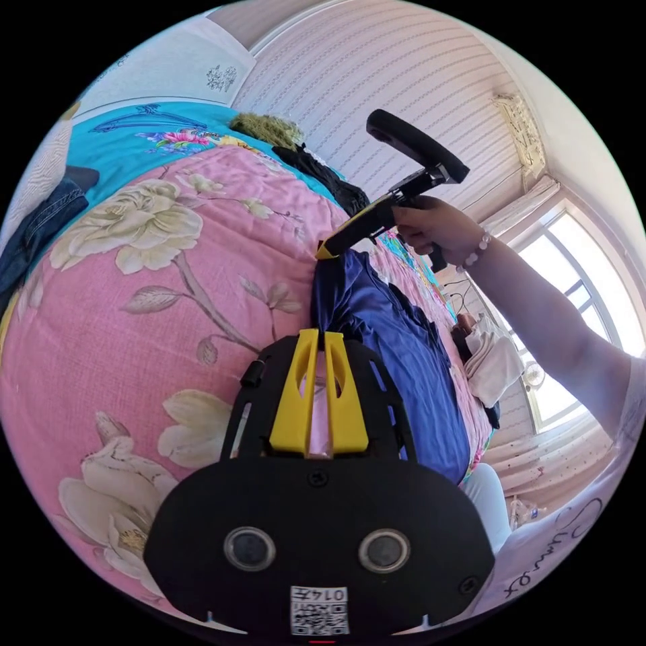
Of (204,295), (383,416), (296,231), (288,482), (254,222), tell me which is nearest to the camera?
(288,482)

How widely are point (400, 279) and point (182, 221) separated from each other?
2.126 ft

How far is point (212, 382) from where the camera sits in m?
0.115

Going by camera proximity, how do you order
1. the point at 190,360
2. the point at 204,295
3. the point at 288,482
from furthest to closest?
the point at 204,295
the point at 190,360
the point at 288,482

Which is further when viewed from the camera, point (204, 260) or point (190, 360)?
point (204, 260)

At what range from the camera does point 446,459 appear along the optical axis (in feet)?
0.976

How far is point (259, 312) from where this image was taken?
0.586 feet

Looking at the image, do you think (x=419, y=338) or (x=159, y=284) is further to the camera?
(x=419, y=338)

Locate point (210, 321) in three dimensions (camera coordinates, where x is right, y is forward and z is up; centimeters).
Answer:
(-9.3, 13.6, 0.6)

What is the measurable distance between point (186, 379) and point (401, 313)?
0.482 m

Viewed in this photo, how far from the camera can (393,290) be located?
1.722 ft

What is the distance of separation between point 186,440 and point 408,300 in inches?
22.92

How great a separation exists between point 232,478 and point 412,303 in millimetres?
691

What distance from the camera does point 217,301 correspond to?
0.151 meters

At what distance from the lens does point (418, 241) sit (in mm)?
220

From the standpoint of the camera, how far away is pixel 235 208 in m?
0.241

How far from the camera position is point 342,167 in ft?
4.776

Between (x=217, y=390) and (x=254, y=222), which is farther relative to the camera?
(x=254, y=222)

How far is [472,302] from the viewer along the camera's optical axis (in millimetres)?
1941

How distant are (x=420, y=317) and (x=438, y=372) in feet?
0.647

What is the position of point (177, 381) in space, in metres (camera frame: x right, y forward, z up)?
(-0.097, 0.099, -0.034)

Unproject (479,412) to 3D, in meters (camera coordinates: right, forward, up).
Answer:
(0.750, 0.690, -0.406)

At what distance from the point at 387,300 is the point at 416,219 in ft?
0.830
